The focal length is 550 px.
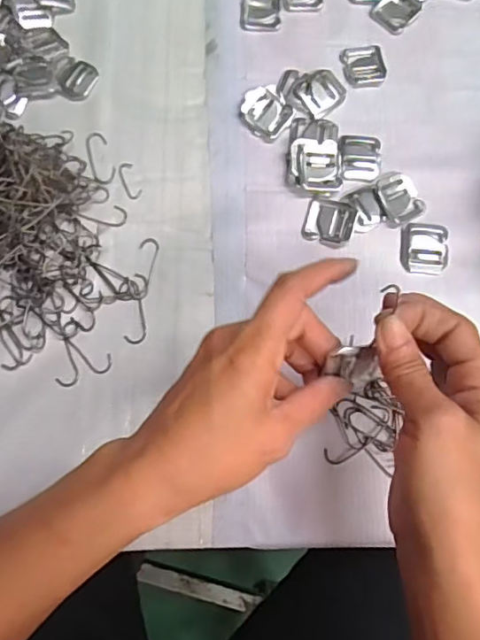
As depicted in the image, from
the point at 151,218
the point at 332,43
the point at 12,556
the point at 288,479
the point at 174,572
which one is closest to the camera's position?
the point at 12,556

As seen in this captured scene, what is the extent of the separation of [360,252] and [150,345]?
0.157 m

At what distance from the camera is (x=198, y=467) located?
238mm

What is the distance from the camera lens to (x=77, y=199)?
1.236ft

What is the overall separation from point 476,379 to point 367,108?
0.250 meters

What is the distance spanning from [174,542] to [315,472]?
3.77 inches

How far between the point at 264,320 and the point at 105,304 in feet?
0.511

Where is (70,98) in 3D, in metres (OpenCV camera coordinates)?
(-0.128, -0.167, 0.408)

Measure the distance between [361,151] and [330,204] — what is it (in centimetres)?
4.8

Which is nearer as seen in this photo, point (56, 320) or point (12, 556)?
point (12, 556)

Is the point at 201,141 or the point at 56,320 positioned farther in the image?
the point at 201,141

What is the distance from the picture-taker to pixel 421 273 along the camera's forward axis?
0.380 meters

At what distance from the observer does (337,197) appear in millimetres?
388

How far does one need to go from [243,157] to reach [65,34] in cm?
17.5

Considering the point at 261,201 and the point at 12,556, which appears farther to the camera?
the point at 261,201

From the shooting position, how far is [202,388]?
242mm

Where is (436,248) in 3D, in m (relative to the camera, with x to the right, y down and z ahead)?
(0.137, -0.050, 0.381)

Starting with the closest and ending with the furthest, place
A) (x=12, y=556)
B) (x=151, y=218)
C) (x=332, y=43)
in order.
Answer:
(x=12, y=556)
(x=151, y=218)
(x=332, y=43)

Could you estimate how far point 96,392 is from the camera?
0.353 metres

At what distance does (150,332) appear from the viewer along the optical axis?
1.188 feet

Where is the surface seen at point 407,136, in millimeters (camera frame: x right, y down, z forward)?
(125, -137, 407)

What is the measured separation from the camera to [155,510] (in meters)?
0.239

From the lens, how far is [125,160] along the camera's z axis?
0.395m
